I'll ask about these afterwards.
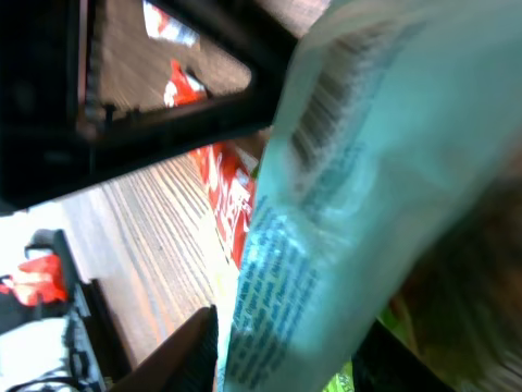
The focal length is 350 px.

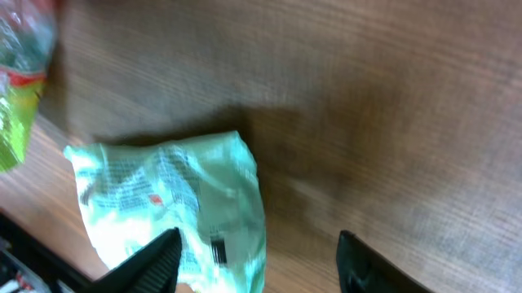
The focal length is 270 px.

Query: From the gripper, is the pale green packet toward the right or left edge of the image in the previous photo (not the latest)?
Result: right
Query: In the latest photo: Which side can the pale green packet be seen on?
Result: left
